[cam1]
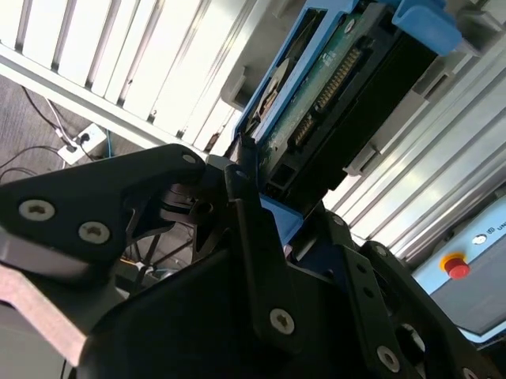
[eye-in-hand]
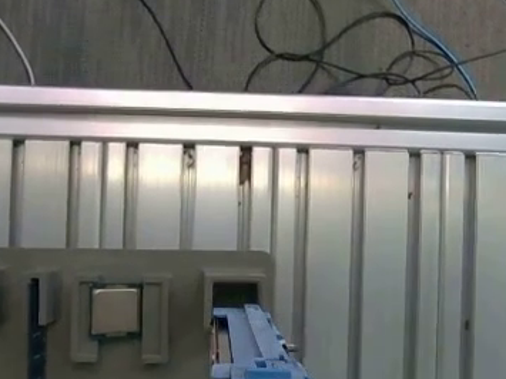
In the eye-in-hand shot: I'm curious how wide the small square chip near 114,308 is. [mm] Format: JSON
{"result_mm": 31}
